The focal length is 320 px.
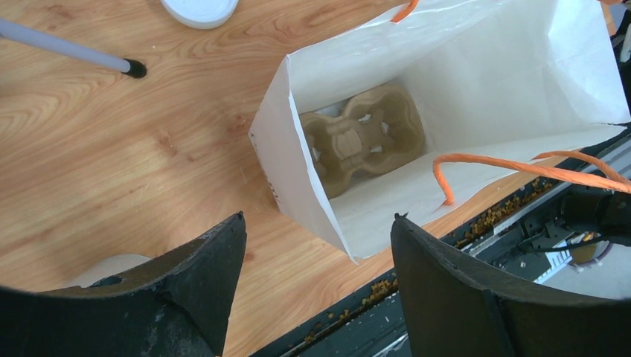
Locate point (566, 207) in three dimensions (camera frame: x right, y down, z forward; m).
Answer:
(0.405, 0.043, 0.525)

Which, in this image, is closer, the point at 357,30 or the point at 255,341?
the point at 357,30

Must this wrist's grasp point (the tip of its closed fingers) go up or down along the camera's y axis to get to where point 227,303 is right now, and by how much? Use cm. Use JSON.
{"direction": "down", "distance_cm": 2.7}

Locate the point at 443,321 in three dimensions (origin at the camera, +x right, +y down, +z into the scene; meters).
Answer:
(0.033, 0.038, 0.087)

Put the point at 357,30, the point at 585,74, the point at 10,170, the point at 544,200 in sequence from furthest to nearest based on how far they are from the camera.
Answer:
the point at 544,200
the point at 10,170
the point at 585,74
the point at 357,30

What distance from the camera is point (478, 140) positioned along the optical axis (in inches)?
13.53

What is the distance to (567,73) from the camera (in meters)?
0.23

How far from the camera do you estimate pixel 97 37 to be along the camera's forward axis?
365mm

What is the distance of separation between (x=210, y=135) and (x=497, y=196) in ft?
1.46

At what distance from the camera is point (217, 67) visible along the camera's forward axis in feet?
1.31

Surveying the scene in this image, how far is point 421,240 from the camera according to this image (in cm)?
10.9

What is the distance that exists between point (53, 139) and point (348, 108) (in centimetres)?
34.4

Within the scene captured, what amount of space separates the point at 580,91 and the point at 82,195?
48.5cm

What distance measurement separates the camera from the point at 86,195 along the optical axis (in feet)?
1.19

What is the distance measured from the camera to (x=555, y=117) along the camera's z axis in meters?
0.25

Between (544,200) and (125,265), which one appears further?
(544,200)

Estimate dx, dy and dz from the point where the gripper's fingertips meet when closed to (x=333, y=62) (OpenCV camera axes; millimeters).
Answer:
(10, -97, 65)

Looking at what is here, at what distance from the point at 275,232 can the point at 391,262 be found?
17.4cm

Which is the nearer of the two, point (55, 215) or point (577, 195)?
point (55, 215)

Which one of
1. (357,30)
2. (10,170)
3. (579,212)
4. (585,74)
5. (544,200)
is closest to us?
(357,30)

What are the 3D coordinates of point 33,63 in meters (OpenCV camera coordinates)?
(-0.316, -0.130, 0.349)

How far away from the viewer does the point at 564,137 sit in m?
0.24

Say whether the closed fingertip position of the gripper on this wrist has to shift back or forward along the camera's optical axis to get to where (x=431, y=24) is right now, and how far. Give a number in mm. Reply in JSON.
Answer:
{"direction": "forward", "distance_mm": 73}

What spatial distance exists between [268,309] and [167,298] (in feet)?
1.24

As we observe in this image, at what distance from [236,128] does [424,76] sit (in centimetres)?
24.0

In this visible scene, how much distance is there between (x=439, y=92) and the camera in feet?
1.21

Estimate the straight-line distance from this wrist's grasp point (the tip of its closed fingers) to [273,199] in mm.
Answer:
276
